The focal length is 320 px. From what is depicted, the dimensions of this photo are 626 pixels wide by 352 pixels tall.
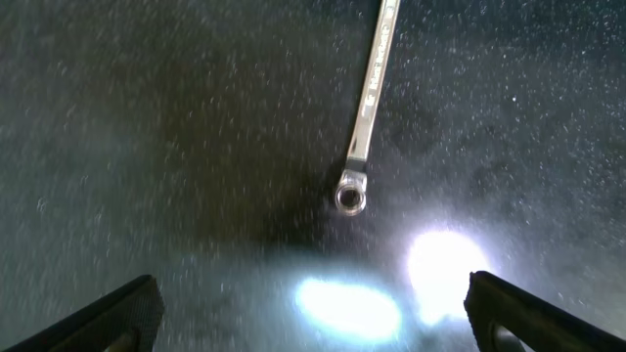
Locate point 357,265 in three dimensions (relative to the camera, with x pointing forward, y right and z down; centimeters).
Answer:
(19.5, 3.1, 5.4)

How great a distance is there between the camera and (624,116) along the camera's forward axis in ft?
0.630

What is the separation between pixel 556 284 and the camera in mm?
188

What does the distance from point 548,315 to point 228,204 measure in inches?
6.58

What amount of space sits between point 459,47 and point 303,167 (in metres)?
0.124

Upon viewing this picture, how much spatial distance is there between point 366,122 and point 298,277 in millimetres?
105

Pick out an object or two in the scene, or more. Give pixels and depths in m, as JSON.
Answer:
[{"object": "combination wrench", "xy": [372, 88], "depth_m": 0.199}]

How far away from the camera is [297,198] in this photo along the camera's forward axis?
0.650ft

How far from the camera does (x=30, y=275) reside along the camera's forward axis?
0.665ft

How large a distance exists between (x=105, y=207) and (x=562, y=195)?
28.6 cm

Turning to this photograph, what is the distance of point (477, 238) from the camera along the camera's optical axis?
192mm

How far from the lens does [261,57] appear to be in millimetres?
206

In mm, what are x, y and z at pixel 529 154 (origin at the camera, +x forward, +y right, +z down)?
(193, 137, -13)

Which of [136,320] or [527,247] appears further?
[527,247]

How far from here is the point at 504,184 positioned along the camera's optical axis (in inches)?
7.58

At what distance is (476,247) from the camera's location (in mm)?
191

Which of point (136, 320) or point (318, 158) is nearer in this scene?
point (136, 320)
